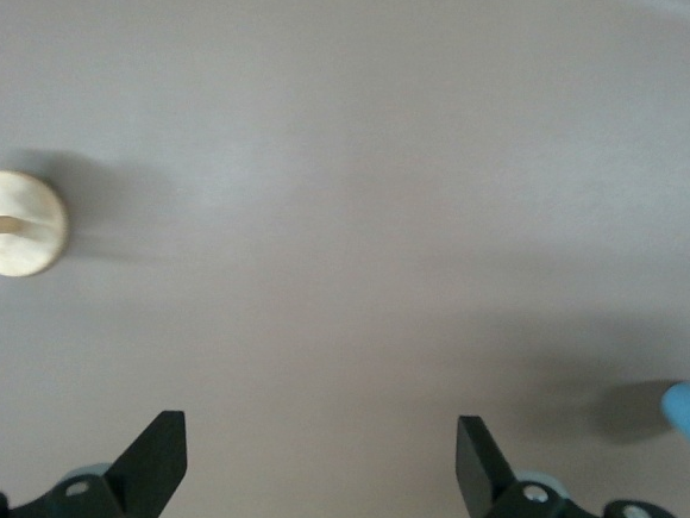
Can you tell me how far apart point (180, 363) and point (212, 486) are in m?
0.17

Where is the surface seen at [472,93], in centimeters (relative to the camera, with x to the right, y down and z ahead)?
(15.0, -19.3, 53.9)

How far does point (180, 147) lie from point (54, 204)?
17.1 centimetres

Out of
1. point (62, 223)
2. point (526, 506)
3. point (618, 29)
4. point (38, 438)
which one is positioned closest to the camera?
point (526, 506)

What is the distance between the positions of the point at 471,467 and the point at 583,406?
53.5 centimetres

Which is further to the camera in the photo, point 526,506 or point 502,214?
point 502,214

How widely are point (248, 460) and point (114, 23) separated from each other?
56.5 centimetres

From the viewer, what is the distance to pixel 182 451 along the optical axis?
15.2 centimetres

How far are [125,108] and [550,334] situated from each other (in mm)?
588

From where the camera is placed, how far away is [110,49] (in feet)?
1.81

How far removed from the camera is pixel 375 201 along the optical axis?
558 mm

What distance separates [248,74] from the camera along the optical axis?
548mm

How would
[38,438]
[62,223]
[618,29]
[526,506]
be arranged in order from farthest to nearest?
[38,438] > [62,223] > [618,29] > [526,506]

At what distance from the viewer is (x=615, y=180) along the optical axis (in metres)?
0.54

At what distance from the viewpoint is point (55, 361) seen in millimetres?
599

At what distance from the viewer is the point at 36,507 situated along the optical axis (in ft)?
0.35

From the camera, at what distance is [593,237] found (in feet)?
1.81

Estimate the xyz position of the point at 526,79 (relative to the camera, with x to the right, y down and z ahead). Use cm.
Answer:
(21.1, -20.9, 53.4)

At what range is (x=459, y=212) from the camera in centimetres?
55.5

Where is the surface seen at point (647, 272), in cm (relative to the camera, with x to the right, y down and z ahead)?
(37.0, 1.6, 55.3)

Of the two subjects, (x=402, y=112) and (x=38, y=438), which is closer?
(x=402, y=112)

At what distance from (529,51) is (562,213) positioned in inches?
7.56

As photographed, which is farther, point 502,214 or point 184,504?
point 184,504
